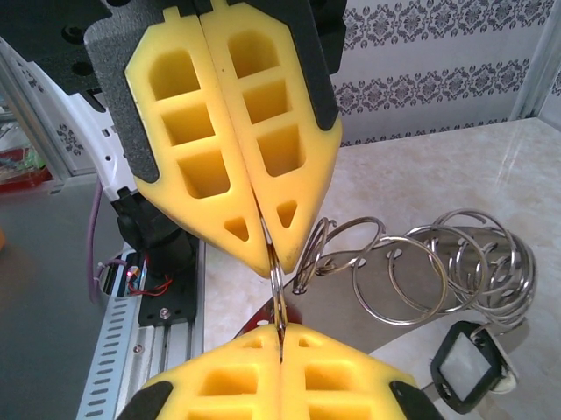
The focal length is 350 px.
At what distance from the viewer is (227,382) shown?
2.84 inches

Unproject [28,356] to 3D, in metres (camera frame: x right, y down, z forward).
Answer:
(-0.301, 0.171, 0.406)

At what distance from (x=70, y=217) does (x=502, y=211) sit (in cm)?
71.5

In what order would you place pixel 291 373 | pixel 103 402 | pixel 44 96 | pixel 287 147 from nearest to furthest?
pixel 291 373 → pixel 287 147 → pixel 103 402 → pixel 44 96

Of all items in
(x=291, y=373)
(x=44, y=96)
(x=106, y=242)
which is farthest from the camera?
(x=44, y=96)

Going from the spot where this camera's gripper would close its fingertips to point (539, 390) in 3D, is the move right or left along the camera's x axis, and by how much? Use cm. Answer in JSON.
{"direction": "right", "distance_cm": 25.2}

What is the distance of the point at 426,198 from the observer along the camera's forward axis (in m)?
0.563

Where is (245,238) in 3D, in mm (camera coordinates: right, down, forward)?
(-9, 6, 86)

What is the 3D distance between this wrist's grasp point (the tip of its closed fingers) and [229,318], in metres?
0.349

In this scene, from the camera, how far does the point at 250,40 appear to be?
0.080 meters

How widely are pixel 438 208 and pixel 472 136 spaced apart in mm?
258

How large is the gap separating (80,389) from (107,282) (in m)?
0.152

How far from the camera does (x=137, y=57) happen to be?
0.251ft

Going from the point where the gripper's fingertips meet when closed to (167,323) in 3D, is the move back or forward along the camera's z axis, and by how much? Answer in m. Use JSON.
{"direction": "forward", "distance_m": 0.328}

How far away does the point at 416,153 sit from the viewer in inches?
26.14

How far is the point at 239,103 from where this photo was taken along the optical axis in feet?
0.257

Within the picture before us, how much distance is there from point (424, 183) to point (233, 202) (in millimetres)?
578

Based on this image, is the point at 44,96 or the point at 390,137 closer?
the point at 44,96

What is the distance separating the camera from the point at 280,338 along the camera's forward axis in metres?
0.082

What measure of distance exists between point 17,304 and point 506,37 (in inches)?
38.00

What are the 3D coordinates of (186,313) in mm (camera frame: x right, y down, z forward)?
(-117, 124, 425)

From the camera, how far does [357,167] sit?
645 mm

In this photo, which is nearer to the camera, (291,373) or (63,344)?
(291,373)

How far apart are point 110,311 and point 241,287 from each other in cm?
17.4

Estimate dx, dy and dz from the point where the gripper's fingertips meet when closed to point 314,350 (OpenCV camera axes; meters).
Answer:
(0.007, -0.005, -0.018)

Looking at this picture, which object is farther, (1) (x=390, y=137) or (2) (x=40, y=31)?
(1) (x=390, y=137)

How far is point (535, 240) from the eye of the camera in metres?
0.476
